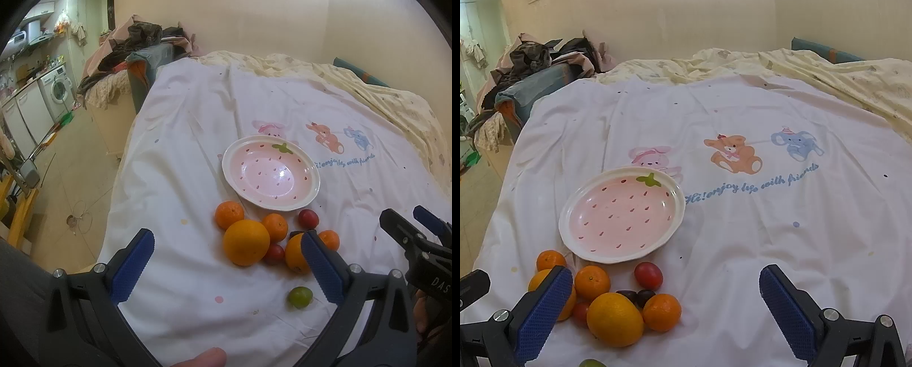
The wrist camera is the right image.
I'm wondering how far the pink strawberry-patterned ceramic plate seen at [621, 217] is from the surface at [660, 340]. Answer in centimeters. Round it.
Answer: About 21 centimeters.
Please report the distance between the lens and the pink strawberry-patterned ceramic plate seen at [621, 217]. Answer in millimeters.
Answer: The pink strawberry-patterned ceramic plate seen at [621, 217] sits about 354 millimeters away.
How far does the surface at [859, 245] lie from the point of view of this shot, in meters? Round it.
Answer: Depth: 0.26 meters.
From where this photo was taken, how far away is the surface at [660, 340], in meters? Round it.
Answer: The surface at [660, 340] sits about 0.20 meters away.
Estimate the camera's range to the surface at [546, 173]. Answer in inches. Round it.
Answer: About 17 inches.
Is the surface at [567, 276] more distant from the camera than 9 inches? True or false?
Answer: False.
